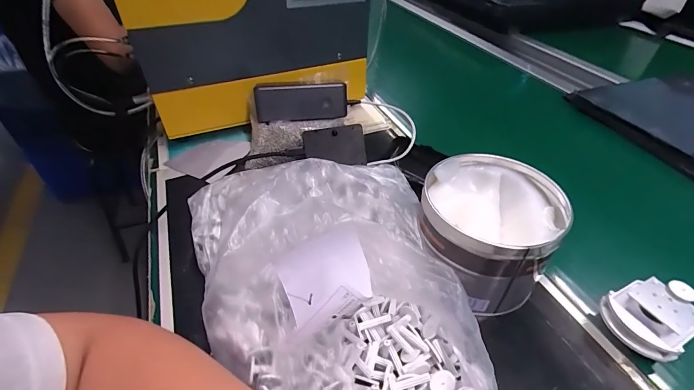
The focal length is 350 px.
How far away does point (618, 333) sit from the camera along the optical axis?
1.069 feet

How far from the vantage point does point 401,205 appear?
0.355 metres

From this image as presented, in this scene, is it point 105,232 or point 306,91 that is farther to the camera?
point 105,232

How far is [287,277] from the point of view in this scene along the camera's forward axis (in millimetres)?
299

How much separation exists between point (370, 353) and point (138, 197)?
5.059 ft

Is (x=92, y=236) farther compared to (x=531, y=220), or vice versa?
(x=92, y=236)

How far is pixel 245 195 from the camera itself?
352 mm

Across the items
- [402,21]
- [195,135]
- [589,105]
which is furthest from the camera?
[402,21]

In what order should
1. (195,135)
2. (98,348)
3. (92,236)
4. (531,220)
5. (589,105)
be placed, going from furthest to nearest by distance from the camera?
(92,236) → (589,105) → (195,135) → (531,220) → (98,348)

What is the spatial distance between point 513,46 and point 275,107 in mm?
809

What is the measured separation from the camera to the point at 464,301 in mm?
274

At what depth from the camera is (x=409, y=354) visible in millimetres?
297

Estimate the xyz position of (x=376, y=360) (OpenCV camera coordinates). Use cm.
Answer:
(2.5, 13.9, 29.8)

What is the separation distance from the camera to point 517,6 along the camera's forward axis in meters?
0.936

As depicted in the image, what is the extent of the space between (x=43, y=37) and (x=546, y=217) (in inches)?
37.09

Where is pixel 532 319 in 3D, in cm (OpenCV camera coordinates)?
(17.9, 12.1, 34.3)

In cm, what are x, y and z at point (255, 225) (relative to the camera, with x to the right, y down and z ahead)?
(-8.2, 2.7, 31.8)

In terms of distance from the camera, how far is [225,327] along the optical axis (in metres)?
0.313

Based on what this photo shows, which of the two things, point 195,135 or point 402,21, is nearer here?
point 195,135

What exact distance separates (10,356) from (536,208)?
415mm

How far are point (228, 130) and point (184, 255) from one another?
24.3 centimetres

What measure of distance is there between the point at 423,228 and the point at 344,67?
33.2 centimetres

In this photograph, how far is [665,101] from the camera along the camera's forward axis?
641 millimetres
